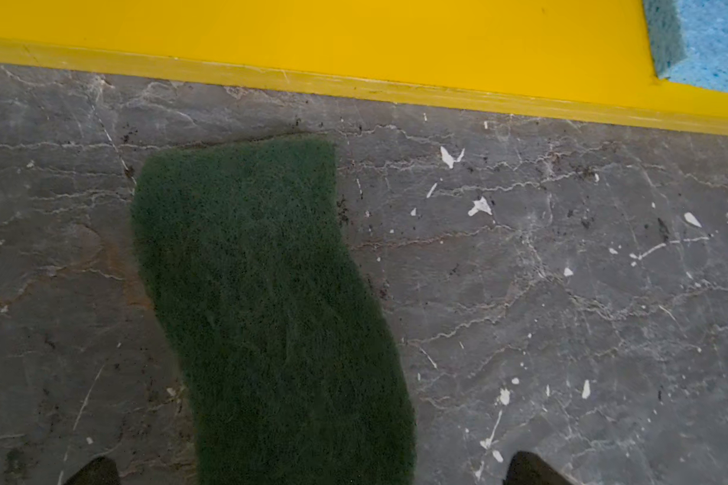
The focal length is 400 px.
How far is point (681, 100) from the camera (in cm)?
18.7
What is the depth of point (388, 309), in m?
0.15
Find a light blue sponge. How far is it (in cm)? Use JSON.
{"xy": [725, 29], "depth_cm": 18.2}
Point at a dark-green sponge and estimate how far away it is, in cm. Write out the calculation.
Position in the image: (269, 312)
Endpoints: (175, 350), (380, 313)
Size in pixels = sqrt((380 - 175)**2 + (350 - 313)**2) = 208 px
Actual size ~ 6.3 cm
Depth = focal length * actual size / size in pixels = 400 * 6.3 / 208 = 12.1 cm
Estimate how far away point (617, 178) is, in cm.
18.6
